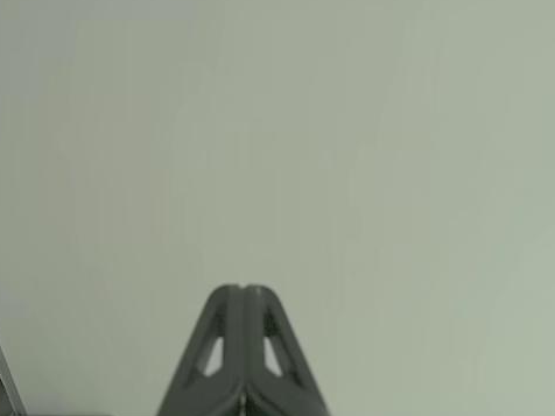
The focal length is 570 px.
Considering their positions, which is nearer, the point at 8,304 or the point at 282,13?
the point at 282,13

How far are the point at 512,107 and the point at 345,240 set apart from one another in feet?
0.75

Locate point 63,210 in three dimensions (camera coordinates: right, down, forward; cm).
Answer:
(-26.9, 0.3, 71.1)

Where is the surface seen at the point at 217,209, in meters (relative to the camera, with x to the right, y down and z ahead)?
(-0.072, 0.002, 0.698)

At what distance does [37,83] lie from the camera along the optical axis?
63.6cm

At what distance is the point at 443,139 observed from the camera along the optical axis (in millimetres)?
658

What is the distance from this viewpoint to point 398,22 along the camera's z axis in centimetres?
60.4

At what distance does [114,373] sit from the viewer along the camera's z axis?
841 mm

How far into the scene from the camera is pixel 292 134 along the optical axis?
654mm

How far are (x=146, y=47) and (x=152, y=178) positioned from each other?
0.15 m

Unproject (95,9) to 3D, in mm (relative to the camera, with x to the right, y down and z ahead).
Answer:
(-187, -204, 601)

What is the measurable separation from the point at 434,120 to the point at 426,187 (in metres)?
0.08

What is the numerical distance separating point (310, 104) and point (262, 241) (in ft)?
0.59

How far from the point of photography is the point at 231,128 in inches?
25.67

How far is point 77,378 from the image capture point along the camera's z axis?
85.2 centimetres

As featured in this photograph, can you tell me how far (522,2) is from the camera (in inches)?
23.29

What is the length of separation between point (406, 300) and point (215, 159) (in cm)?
30.7

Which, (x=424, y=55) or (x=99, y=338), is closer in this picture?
(x=424, y=55)

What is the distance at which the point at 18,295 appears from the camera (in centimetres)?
78.1

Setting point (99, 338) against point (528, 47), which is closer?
point (528, 47)

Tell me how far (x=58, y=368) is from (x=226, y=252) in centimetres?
35.5
